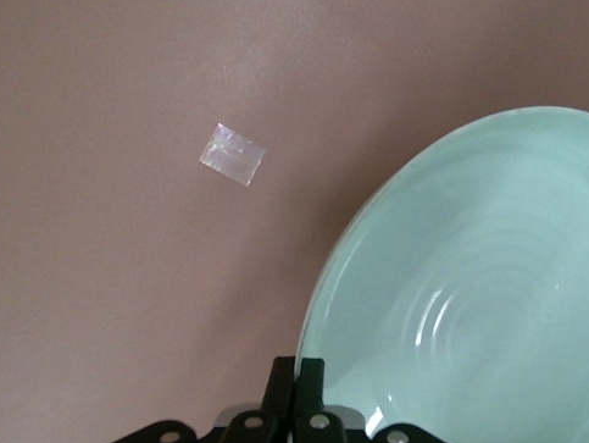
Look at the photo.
1. In terms of distance from the camera, by what margin does pixel (282, 254) exceed pixel (455, 134)? Roughly is fine.
12 cm
2. What distance is pixel (14, 327) from the camera at? Roughly is fine.
29 cm
3. Locate a small pale scrap and estimate the distance from the camera (centimeters).
(232, 153), 25 cm
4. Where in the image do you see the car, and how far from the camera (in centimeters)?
I can't see the car here.
